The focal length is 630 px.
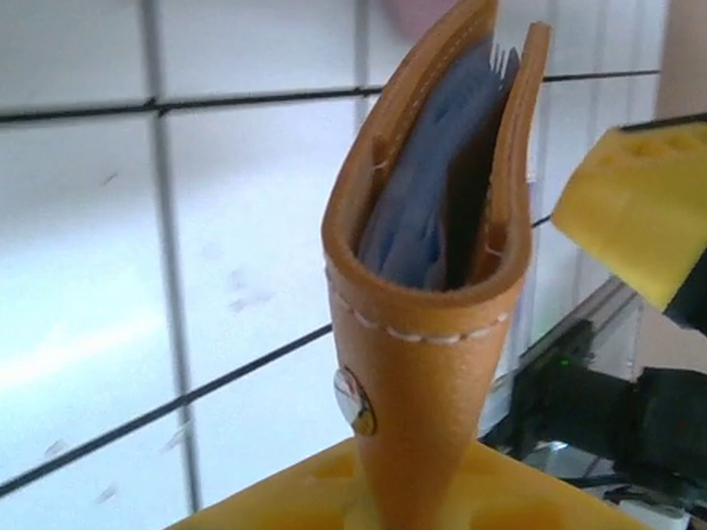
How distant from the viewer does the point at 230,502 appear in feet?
0.239

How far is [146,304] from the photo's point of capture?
0.667 ft

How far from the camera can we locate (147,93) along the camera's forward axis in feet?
0.616

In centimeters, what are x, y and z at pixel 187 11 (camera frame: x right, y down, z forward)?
(-5.1, -7.8, 19.2)

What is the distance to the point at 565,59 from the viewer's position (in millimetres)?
429

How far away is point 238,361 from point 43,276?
0.084 meters

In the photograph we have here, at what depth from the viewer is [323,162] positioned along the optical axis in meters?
0.255

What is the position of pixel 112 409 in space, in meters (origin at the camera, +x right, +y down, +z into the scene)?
(-0.075, 0.045, 0.202)

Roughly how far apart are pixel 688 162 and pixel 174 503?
20.1cm

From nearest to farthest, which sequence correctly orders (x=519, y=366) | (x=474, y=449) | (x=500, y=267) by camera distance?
1. (x=500, y=267)
2. (x=474, y=449)
3. (x=519, y=366)

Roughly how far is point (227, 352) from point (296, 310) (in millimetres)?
36

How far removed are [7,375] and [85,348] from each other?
22 millimetres

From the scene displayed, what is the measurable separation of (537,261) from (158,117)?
1.084ft

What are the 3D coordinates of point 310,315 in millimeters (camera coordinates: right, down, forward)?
(-18, 21, 268)

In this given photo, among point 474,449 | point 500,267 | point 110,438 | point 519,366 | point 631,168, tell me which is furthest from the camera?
point 519,366

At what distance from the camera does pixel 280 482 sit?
0.078 meters

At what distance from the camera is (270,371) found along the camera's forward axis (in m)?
0.255

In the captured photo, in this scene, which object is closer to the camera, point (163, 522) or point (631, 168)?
point (631, 168)

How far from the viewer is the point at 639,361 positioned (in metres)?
0.773

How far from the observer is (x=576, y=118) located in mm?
467

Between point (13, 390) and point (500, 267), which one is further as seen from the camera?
point (13, 390)
